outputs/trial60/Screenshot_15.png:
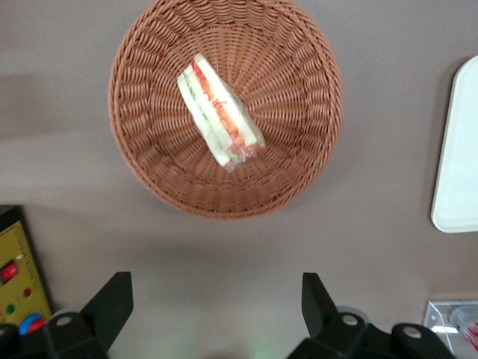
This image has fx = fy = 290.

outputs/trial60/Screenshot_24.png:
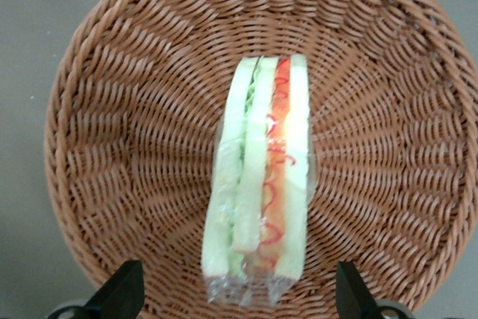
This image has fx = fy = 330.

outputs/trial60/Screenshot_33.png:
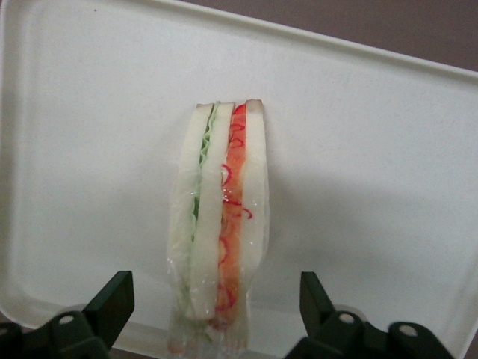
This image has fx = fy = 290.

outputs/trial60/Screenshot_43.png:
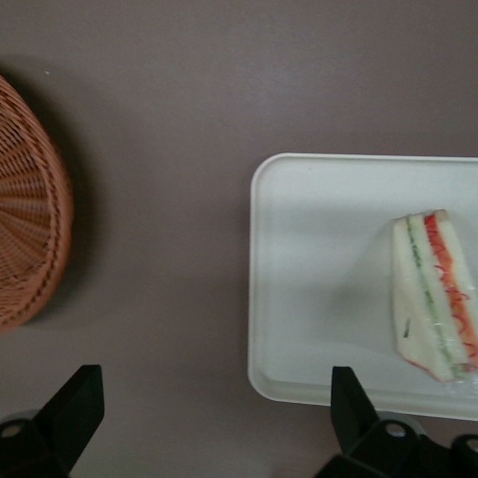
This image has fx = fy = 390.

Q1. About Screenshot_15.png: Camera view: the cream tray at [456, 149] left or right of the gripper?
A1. Right

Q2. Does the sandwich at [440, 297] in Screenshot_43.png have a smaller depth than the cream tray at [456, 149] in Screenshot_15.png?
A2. Yes

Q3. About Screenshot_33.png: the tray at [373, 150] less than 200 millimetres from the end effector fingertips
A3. Yes

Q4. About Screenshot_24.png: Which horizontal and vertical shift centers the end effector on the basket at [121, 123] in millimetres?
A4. 98 millimetres left, then 66 millimetres up

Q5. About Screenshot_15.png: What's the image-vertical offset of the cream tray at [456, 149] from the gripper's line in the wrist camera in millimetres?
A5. 57 millimetres up

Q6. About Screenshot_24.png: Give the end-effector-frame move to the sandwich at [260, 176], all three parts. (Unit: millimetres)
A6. 9 millimetres right, then 44 millimetres up, then 12 millimetres forward

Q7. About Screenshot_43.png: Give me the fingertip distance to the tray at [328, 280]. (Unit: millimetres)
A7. 247 millimetres

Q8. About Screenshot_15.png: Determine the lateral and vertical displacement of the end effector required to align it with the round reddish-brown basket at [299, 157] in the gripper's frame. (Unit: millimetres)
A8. 95 millimetres right, then 47 millimetres up

